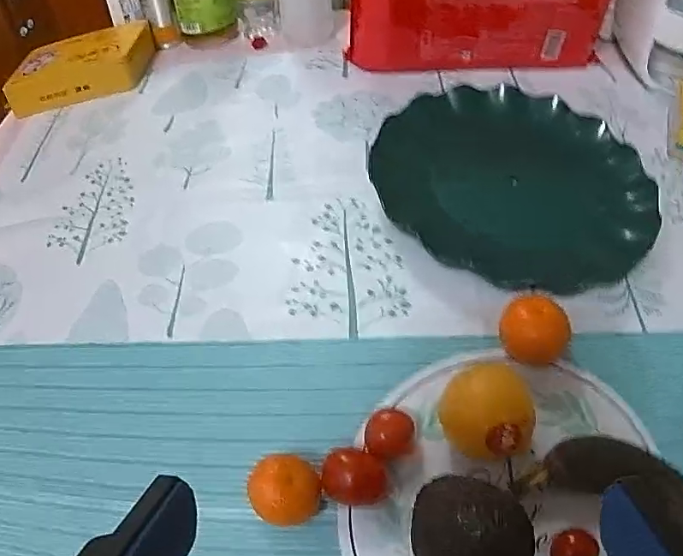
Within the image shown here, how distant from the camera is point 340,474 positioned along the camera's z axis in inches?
10.44

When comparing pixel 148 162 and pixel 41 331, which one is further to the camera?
pixel 148 162

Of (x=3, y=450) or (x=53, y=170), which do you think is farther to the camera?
(x=53, y=170)

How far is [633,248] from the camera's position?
0.351 m

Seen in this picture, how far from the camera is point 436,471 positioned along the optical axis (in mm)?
286

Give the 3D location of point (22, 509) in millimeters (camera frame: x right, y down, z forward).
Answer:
(-217, 144, 279)

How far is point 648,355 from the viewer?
321 millimetres

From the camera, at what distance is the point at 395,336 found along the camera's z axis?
1.124ft

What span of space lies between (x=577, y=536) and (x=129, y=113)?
1.847 feet

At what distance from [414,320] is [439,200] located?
0.362 feet

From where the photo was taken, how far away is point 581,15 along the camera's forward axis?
1.567 ft

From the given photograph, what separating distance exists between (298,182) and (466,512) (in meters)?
0.303

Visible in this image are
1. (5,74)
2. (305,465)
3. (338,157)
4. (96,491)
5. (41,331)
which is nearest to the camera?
(305,465)

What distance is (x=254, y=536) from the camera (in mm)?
268

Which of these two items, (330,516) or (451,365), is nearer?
(330,516)

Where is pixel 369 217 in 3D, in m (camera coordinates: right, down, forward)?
(0.021, -0.047, 0.409)

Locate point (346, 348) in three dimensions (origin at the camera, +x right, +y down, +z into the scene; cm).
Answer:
(0.3, 4.5, 34.0)

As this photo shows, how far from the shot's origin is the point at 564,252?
1.218ft

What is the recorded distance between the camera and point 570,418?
0.982 feet

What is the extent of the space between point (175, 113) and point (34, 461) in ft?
1.201

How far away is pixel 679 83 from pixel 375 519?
1.764 ft

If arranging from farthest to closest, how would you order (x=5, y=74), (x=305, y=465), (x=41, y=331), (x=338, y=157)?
(x=5, y=74)
(x=338, y=157)
(x=41, y=331)
(x=305, y=465)

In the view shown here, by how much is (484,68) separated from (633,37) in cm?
19.6
